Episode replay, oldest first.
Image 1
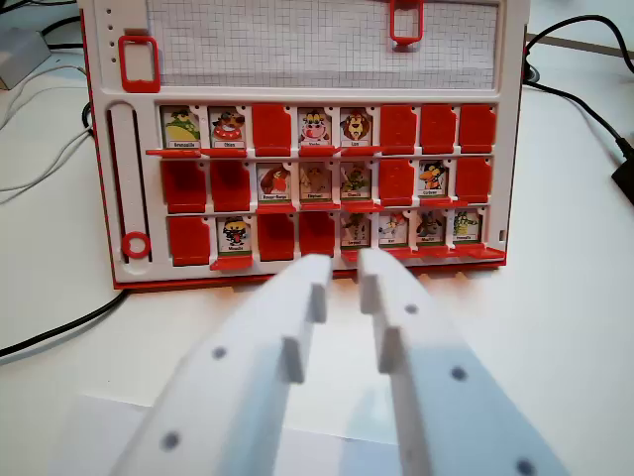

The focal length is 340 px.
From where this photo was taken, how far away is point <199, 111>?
I'd estimate 23.6 centimeters.
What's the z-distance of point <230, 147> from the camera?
Estimated at 24.4 centimeters.
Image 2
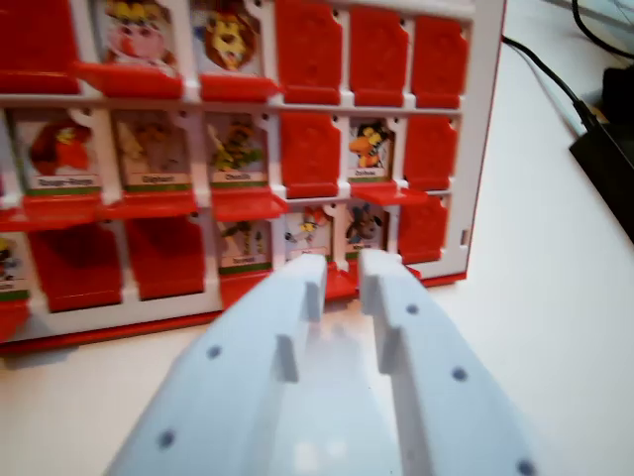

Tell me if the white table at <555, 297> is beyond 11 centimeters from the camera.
yes
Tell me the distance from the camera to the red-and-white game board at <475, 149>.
Its depth is about 17.5 centimeters.
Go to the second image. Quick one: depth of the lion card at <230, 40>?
It's 12.9 centimeters away.
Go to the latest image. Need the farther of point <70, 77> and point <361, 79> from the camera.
That's point <361, 79>.
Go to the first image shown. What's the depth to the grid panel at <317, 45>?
24.0 centimeters, roughly.
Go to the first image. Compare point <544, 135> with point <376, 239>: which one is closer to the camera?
Point <376, 239> is in front.
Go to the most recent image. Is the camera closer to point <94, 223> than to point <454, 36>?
yes
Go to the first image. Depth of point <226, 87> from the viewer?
Maybe 23.8 centimeters.
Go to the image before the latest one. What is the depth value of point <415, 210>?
Its depth is about 27.2 centimeters.
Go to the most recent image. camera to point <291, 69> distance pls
That's 13.7 centimeters.
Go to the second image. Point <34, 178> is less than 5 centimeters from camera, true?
no
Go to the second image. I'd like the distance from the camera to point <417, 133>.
Approximately 16.3 centimeters.
